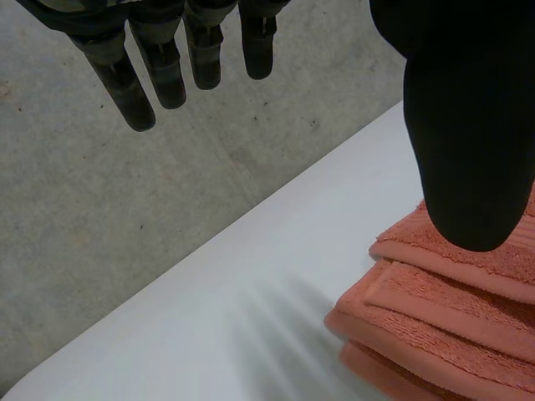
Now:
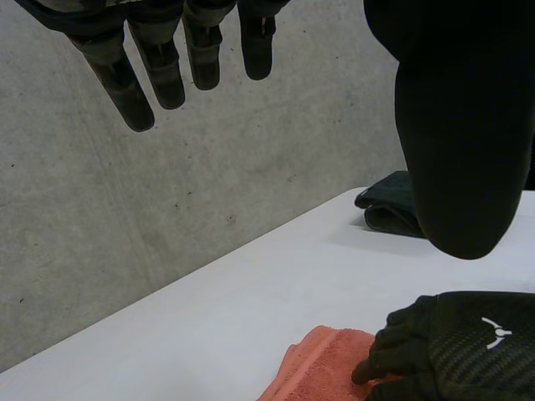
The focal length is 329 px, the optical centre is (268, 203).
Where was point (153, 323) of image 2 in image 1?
[256, 229]
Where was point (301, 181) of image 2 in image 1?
[386, 68]
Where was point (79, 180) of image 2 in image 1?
[160, 109]
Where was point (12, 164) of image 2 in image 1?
[101, 105]
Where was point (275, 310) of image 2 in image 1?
[378, 186]
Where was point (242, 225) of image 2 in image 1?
[327, 129]
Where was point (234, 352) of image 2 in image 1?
[339, 228]
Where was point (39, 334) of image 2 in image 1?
[163, 255]
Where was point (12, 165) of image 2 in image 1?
[102, 106]
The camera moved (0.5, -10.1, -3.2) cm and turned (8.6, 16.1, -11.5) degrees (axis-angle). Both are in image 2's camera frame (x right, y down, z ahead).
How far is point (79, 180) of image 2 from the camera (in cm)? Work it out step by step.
Match in image 1: (160, 109)
Lens distortion: small
With the camera's turn undone = (160, 109) rotated by (-8.6, -16.1, 11.5) degrees = (71, 120)
Parallax in y = 120 - 180 = -60 px
Pixels from centre = 120 - 203 = -83 px
Depth = (focal length * move down - pixels from centre * move ahead) / parallax = (329 * (-10.1) - (-83) * (-3.2)) / (-60) = (-3322.9 - 265.6) / (-60) = -3588.5 / (-60) = 59.8 cm
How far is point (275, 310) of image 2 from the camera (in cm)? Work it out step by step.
Match in image 1: (378, 186)
Lens distortion: small
With the camera's turn undone = (378, 186) rotated by (-8.6, -16.1, 11.5) degrees = (279, 247)
Parallax in y = 247 - 310 = -63 px
Pixels from centre = 247 - 203 = 44 px
Depth = (focal length * move down - pixels from centre * move ahead) / parallax = (329 * (-10.1) - 44 * (-3.2)) / (-63) = (-3322.9 - (-140.8)) / (-63) = -3182.1 / (-63) = 50.5 cm
